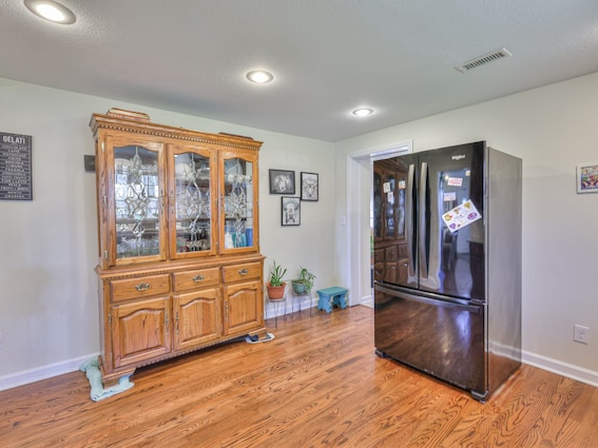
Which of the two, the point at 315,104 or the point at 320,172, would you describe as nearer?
the point at 315,104

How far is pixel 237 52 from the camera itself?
1918mm

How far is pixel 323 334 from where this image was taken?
3285mm

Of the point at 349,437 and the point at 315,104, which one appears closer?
the point at 349,437

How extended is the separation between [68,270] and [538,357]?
398 cm

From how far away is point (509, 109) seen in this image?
2.66 metres

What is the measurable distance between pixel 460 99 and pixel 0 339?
4.22 metres

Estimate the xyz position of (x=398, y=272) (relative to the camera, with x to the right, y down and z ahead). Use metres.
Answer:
(0.84, 0.41, 2.57)

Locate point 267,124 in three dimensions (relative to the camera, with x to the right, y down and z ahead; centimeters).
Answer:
(-36, -114, 352)

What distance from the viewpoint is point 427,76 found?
7.48 feet

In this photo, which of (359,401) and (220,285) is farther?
(220,285)

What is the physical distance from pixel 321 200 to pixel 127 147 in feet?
8.34

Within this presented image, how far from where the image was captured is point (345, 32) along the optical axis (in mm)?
1713

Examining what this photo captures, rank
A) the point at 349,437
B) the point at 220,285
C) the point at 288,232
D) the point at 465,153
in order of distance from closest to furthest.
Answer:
the point at 349,437
the point at 465,153
the point at 220,285
the point at 288,232

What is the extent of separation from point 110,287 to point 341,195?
3.01 meters

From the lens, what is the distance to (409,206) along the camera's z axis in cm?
245

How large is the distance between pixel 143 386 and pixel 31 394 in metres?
0.77

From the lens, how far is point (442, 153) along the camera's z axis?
225 centimetres

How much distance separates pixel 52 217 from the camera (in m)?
2.45

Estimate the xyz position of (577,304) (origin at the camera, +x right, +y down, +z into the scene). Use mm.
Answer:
(2148, 618, 2348)

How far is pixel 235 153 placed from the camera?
3.00 meters

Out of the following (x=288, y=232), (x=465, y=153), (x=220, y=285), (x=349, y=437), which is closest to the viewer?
(x=349, y=437)

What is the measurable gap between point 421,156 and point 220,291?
210 centimetres
